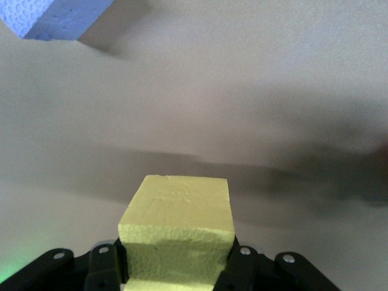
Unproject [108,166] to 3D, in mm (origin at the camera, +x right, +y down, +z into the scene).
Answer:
(-87, 18, 235)

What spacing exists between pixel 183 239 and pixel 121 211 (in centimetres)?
16.5

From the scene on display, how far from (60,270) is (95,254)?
1.5 cm

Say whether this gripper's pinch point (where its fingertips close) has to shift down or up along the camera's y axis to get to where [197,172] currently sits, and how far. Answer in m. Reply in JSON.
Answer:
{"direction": "up", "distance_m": 0.039}

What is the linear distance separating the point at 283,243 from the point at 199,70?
204 mm

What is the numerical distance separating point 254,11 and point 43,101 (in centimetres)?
19.5

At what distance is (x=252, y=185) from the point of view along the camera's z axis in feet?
0.759

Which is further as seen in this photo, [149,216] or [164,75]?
[164,75]

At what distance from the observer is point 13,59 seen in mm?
199

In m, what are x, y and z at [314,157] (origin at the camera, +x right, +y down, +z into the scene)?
(0.108, 0.009, 0.213)

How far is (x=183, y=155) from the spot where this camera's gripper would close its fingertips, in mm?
81

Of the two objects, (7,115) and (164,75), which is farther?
(7,115)

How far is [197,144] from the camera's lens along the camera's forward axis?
0.218m

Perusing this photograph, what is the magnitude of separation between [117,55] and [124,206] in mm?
153

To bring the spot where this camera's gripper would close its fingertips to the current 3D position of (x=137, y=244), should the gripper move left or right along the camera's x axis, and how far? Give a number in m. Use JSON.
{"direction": "left", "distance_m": 0.019}

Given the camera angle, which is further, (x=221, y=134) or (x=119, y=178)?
(x=119, y=178)

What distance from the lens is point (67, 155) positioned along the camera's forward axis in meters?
0.234

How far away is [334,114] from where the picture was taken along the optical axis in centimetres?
19.6

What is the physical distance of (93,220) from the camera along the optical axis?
0.878ft

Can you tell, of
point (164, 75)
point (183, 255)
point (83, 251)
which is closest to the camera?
point (183, 255)

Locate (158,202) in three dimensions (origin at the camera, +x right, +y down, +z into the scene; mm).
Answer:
(-21, 31, 133)

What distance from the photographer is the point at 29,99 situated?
0.697ft

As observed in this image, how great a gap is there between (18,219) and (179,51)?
0.271 meters

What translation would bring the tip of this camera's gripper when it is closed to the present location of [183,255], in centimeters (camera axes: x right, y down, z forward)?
(0.4, -0.8, -4.7)

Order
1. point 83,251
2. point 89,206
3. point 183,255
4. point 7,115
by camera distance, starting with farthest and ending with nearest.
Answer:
point 83,251 > point 89,206 > point 7,115 > point 183,255

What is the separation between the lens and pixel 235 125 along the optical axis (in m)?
0.207

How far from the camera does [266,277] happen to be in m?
0.104
